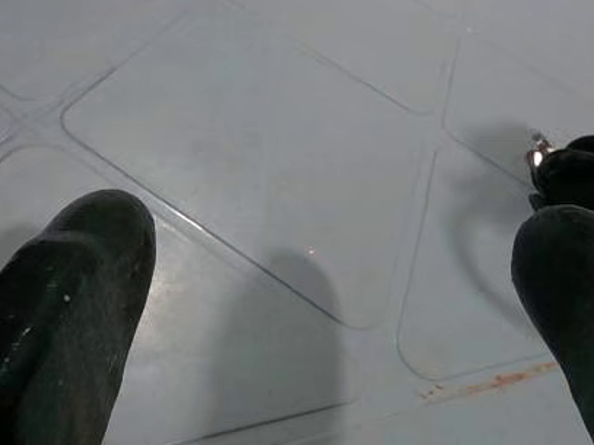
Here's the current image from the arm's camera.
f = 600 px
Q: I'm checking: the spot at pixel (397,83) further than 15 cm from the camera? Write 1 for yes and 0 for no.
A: 1
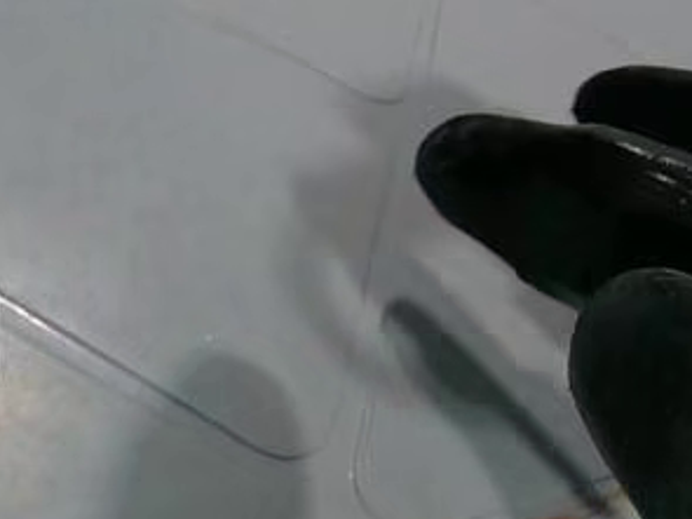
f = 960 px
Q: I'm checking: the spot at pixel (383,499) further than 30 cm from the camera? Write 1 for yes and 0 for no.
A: 0
